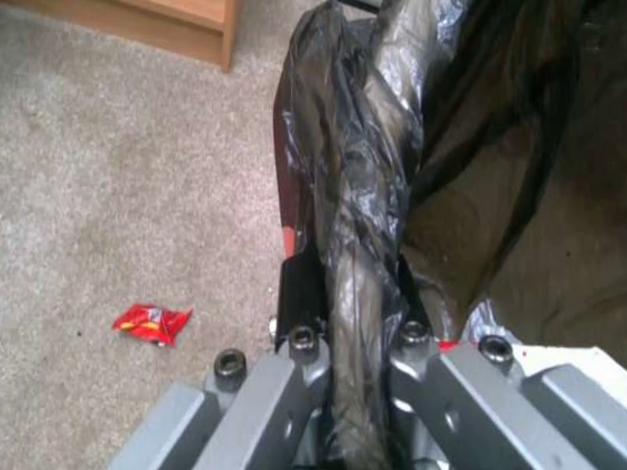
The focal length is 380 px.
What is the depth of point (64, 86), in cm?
57.7
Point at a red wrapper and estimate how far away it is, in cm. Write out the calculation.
Pixel: (153, 323)
Endpoints: (114, 320), (183, 327)
Span in the image = sqrt((183 - 114)^2 + (327 - 320)^2) = 69 px
Real span: about 7.6 cm
Depth = focal length * real span / span in the image = 380 * 7.6 / 69 = 41.9 cm
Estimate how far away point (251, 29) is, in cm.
77.1
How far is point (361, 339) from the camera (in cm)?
10.1
